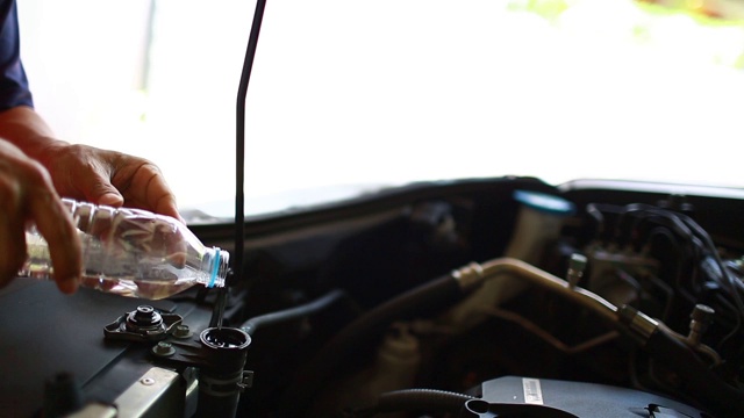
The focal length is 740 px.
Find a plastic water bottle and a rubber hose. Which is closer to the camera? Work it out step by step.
Plastic water bottle: pixel (133, 252), depth ≈ 55.4 cm
Rubber hose: pixel (292, 312), depth ≈ 75.6 cm
Comparison: 55.4 < 75.6
Answer: plastic water bottle
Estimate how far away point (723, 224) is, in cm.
93.2
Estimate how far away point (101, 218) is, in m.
0.56
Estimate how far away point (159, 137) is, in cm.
105.5
